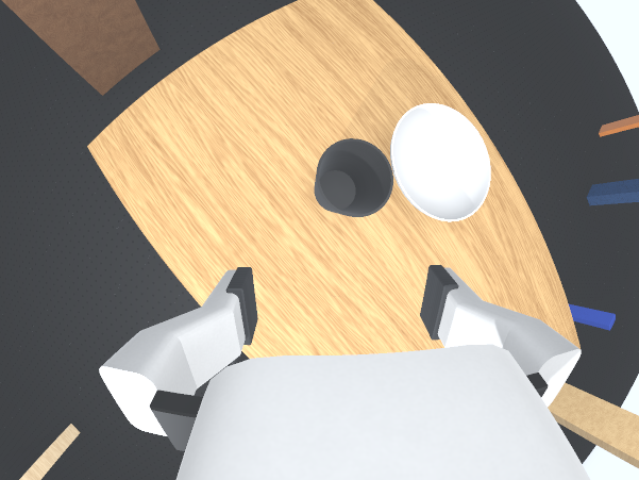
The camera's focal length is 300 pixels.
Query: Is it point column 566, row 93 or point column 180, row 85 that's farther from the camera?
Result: The farther one is point column 566, row 93.
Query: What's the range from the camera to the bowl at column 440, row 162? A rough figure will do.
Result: 431 millimetres from the camera.
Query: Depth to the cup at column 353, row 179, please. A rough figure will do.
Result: I'd estimate 402 millimetres.
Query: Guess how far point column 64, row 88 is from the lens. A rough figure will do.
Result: It's about 1002 millimetres away.
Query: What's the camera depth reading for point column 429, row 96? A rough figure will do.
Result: Looks like 433 millimetres.
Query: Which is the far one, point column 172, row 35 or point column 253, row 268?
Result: The more distant is point column 172, row 35.
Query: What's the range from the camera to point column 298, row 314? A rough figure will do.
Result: Somewhere near 398 millimetres.
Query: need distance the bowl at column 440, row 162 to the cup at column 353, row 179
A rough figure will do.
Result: Roughly 153 millimetres in a straight line.
